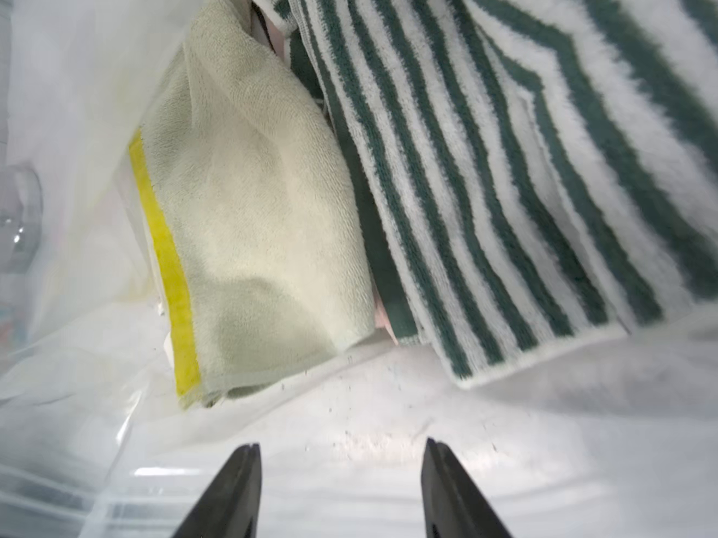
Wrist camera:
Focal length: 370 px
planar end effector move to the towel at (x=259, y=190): 2.0 inches to the left / 1.0 inches up.
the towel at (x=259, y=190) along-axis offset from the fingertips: 5.6 inches.
